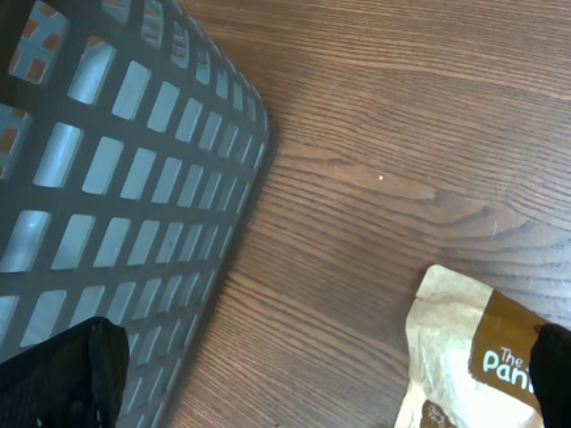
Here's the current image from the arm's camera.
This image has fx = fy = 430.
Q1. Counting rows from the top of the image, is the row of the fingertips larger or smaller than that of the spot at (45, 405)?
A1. smaller

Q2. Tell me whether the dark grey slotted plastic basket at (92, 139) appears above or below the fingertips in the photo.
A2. above

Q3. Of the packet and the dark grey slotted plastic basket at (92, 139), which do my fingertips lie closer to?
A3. the dark grey slotted plastic basket

